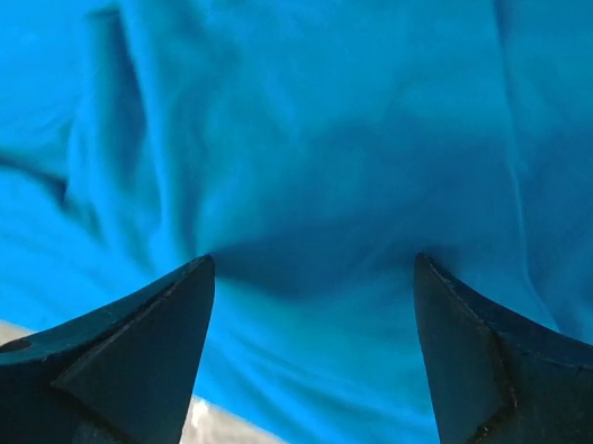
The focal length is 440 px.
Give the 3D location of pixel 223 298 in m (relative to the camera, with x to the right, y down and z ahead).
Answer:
(-0.029, 0.030, 0.178)

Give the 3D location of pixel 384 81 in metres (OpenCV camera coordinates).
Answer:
(0.026, -0.041, 0.127)

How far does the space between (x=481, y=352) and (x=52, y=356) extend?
0.235 ft

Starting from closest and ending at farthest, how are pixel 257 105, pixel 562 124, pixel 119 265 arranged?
pixel 562 124
pixel 257 105
pixel 119 265

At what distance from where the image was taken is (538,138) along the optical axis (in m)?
0.120

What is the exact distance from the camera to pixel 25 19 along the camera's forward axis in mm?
155

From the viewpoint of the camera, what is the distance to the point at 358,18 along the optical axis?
0.121 meters

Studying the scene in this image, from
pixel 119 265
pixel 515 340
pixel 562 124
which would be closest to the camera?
pixel 515 340

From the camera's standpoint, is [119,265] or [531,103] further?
[119,265]

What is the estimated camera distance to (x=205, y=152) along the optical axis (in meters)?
0.157

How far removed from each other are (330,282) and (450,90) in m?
0.079

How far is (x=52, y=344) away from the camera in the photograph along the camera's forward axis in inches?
3.11

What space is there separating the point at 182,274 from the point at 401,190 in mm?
71

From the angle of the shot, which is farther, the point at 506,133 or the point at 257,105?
the point at 257,105

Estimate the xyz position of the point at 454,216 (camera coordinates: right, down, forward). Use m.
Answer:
(0.051, -0.002, 0.139)

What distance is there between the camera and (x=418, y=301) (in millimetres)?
138

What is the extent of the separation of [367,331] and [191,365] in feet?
0.231

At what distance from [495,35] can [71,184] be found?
0.532 feet

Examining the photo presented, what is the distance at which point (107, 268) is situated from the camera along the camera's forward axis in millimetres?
197

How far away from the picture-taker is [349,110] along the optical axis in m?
0.133

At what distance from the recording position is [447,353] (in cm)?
10.3

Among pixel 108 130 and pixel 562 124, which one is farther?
pixel 108 130

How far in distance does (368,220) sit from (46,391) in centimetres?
10.6
